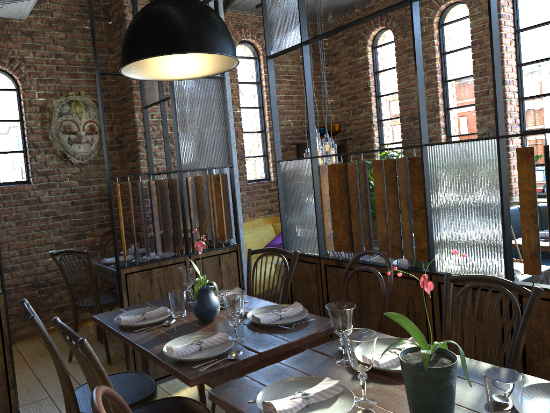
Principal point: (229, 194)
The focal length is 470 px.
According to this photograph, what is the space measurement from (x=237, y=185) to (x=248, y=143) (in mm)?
2177

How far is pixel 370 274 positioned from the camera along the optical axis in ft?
8.26

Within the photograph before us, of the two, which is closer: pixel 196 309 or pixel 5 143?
pixel 196 309

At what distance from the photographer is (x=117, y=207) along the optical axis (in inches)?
192

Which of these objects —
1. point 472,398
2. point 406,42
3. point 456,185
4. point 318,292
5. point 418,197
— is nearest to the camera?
point 472,398

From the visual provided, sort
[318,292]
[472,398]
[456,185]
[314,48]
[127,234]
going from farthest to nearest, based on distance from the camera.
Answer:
[314,48]
[127,234]
[318,292]
[456,185]
[472,398]

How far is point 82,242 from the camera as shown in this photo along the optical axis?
15.4 feet

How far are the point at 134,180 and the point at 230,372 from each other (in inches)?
131

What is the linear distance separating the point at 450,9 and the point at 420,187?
3918mm

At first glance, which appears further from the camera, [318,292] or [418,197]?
[318,292]

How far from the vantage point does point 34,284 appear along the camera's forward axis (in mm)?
4435

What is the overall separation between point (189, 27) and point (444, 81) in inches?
172

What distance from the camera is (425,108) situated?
7.17 feet

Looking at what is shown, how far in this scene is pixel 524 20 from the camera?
476 cm

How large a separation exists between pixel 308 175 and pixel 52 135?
9.03 feet

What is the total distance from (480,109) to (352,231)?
126 inches

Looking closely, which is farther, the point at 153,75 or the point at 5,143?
the point at 5,143

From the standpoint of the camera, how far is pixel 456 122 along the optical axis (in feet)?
17.4

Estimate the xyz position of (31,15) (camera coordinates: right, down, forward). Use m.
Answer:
(-1.87, -1.68, 4.46)

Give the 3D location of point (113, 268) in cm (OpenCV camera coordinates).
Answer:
(-91, 57, 367)

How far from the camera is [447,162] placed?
2114 mm

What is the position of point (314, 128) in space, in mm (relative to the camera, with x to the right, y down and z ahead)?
(497, -386, 2793)

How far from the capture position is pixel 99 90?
9.86ft
